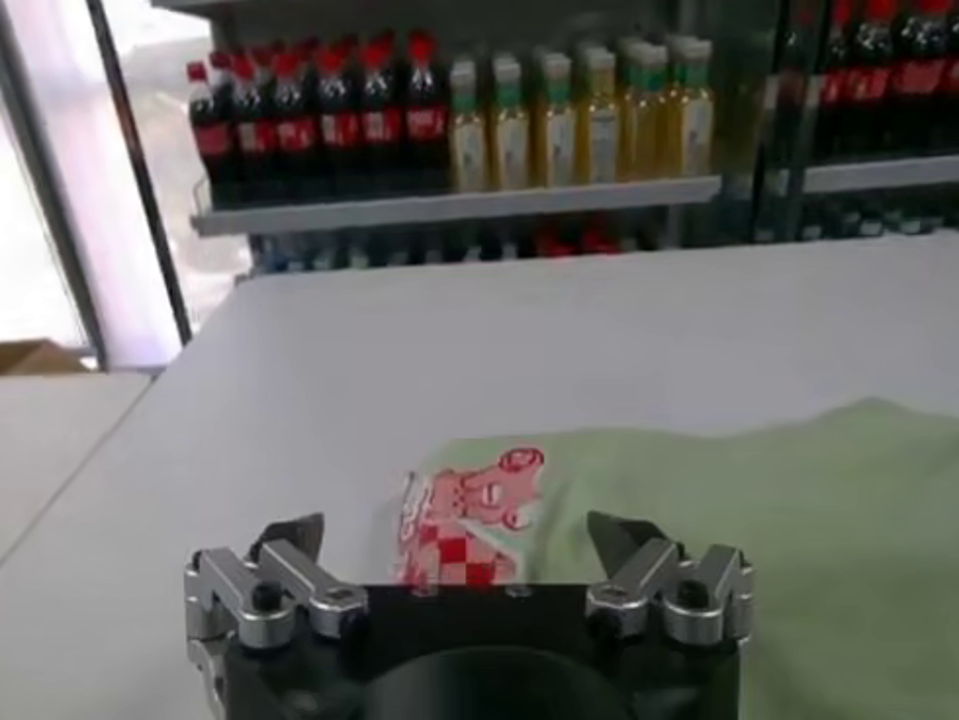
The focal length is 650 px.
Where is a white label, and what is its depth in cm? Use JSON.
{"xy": [560, 124], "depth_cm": 103.7}
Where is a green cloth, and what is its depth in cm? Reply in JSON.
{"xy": [877, 501], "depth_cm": 28.8}
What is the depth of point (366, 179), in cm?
110.4
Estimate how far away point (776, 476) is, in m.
0.311
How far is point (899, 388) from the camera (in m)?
0.368
